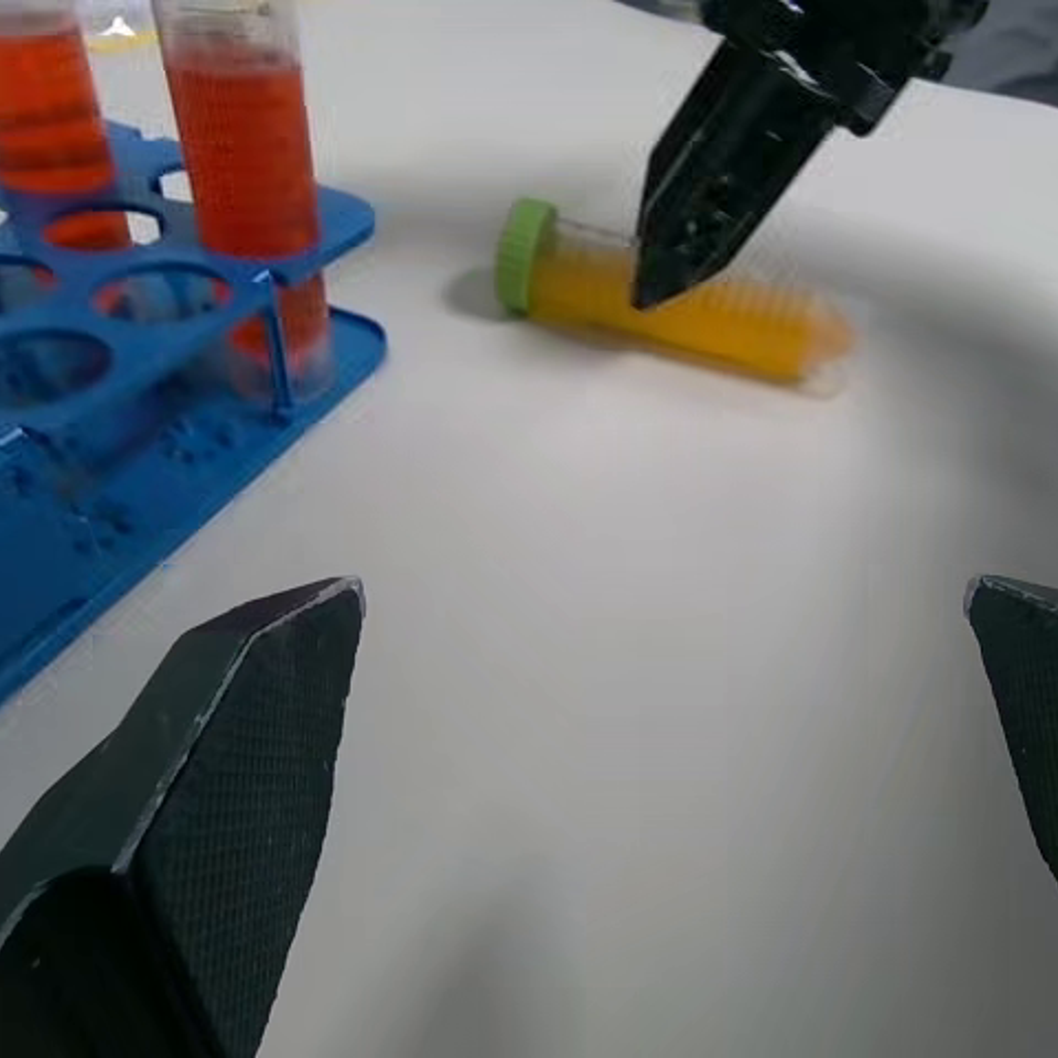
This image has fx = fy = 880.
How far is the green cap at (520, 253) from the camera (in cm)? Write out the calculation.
Actual size ~ 3.3 cm
Endpoints: (503, 305), (538, 201)
Apparent size = sqrt((538 - 503)**2 + (305 - 201)**2) = 110 px
Distance from the camera = focal length * actual size / apparent size = 880 * 3.3 / 110 = 26.4 cm
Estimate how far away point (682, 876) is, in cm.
15.2
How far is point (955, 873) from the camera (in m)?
0.154
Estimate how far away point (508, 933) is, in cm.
14.1
